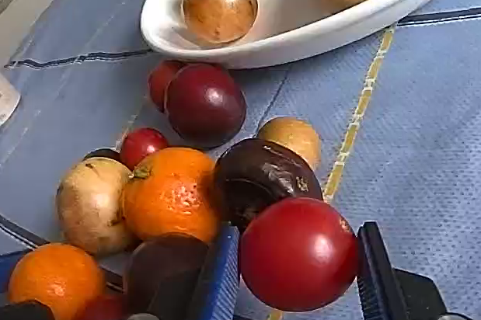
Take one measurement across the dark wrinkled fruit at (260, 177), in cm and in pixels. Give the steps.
Actual size ≈ 3.3 cm
Endpoints: (219, 193), (304, 161)
Size in pixels = √((304 − 219)² + (193 − 161)²) = 91 px
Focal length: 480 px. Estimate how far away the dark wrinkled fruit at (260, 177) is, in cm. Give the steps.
Depth = focal length × actual size / size in pixels = 480 × 3.3 / 91 = 17.4 cm
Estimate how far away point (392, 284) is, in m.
0.09
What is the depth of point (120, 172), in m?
0.21
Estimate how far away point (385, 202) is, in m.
0.17
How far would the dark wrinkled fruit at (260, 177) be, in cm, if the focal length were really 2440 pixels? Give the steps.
Depth = focal length × actual size / size in pixels = 2440 × 3.3 / 91 = 88.5 cm
